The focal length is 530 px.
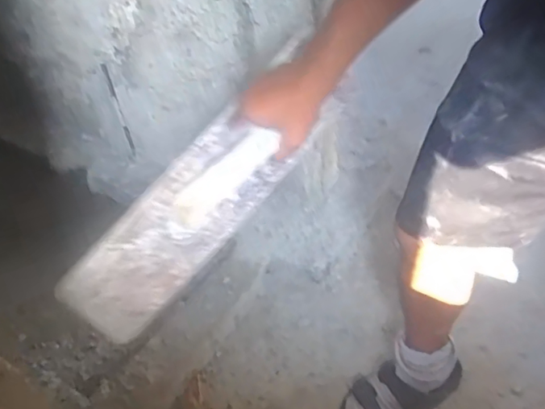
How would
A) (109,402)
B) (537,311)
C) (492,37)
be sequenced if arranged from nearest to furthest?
(492,37) → (109,402) → (537,311)

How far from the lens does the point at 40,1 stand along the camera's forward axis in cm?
145.1

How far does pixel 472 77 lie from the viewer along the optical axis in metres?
0.638

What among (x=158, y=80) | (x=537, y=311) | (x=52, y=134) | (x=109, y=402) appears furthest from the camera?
(x=52, y=134)

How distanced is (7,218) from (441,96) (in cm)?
147.0

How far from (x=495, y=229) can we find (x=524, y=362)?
56.0 cm

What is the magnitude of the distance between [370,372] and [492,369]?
0.826 feet

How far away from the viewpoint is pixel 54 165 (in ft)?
5.686

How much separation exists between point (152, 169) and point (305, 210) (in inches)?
18.44

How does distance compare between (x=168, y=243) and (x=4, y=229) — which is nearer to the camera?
(x=168, y=243)

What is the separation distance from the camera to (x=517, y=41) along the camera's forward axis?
57.5cm

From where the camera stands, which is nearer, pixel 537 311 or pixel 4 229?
pixel 537 311

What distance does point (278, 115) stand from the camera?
0.623 m

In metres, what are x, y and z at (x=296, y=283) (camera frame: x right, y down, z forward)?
(0.059, 0.196, 1.309)

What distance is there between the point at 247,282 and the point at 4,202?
2.825 ft

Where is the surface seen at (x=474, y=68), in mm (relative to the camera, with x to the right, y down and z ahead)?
(244, -164, 639)

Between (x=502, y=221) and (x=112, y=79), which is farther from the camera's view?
(x=112, y=79)

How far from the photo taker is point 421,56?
188.3 centimetres

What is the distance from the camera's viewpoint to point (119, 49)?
140.0 cm

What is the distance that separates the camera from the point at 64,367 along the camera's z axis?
3.826 ft

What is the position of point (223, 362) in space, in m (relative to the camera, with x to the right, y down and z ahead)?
(-0.108, 0.350, 1.169)

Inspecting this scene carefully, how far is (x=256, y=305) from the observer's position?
49.76 inches

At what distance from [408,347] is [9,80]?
1.471 metres
